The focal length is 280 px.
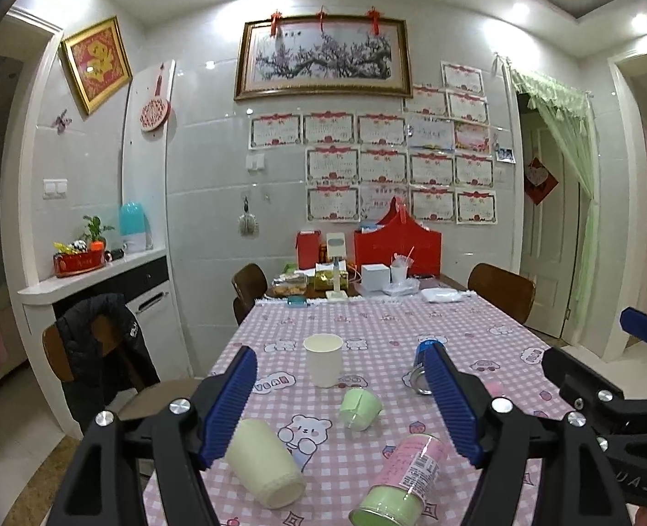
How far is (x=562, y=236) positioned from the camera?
172.9 centimetres

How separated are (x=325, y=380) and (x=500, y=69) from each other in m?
2.015

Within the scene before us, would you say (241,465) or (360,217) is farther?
(360,217)

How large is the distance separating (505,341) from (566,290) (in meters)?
1.948

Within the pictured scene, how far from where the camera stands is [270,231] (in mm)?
1478

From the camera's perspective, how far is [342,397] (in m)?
0.466

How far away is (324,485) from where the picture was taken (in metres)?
0.276

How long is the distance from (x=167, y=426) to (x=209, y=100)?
5.626 ft

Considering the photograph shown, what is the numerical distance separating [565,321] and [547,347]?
6.489ft

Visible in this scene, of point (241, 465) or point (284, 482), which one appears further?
point (241, 465)

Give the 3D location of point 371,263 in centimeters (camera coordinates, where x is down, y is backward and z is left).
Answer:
(0.1, -129.1, -22.0)

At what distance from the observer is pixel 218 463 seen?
304 mm

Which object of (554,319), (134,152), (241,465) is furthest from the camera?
(554,319)

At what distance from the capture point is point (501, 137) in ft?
4.416

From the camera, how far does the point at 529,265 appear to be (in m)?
2.085

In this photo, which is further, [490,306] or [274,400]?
[490,306]

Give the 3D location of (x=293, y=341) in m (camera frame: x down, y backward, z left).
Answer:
(0.197, -0.690, 0.077)

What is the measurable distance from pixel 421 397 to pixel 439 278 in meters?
0.893

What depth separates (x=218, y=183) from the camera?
56.30 inches

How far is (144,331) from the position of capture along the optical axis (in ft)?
3.947

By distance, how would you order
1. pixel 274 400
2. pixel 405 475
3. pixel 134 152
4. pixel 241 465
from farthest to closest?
1. pixel 134 152
2. pixel 274 400
3. pixel 241 465
4. pixel 405 475

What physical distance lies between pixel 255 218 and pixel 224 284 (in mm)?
416

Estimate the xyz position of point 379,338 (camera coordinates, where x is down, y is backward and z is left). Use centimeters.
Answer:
(19.1, -69.3, -14.1)
